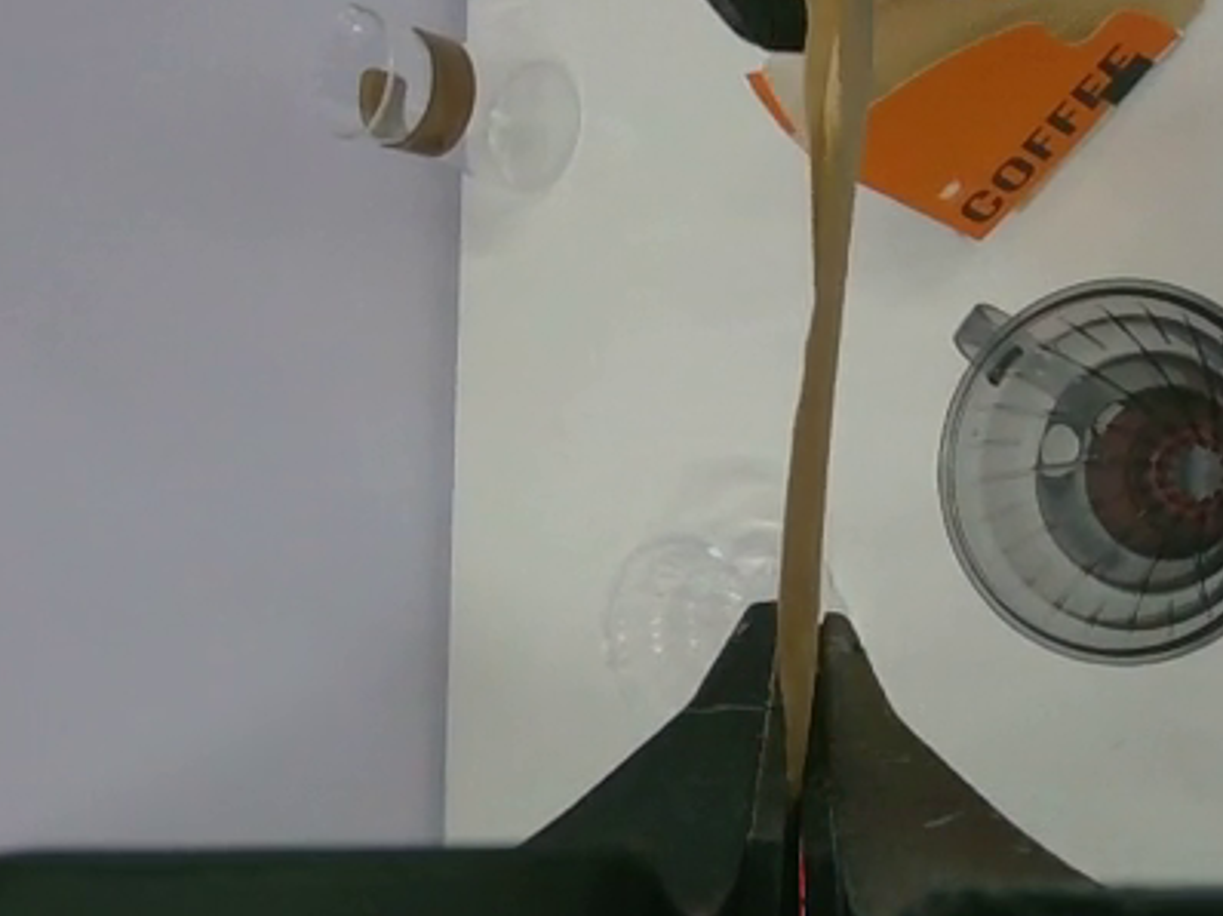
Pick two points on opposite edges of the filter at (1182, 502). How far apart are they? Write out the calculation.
Real span ≈ 9.6 cm
Edge pixels: (1139, 284), (1210, 637)
Apparent span = √((1210 - 1139)² + (637 - 284)²) = 360 px
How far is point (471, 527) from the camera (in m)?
0.820
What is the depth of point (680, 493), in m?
0.704
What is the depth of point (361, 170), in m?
0.771
